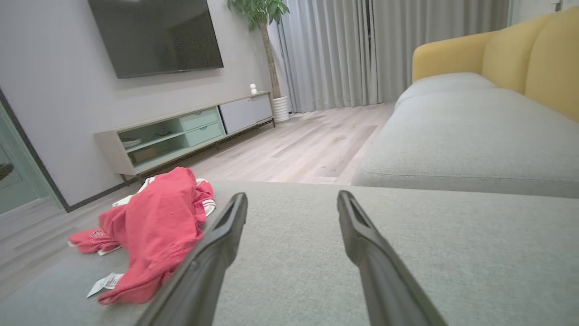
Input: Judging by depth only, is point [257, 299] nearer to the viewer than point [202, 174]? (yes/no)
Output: Yes.
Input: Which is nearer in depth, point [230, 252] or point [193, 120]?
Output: Pretty sure it's point [230, 252].
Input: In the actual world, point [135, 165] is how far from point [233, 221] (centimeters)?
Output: Close to 222.8 centimeters.
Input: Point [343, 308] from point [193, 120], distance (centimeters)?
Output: Around 227.1 centimeters.
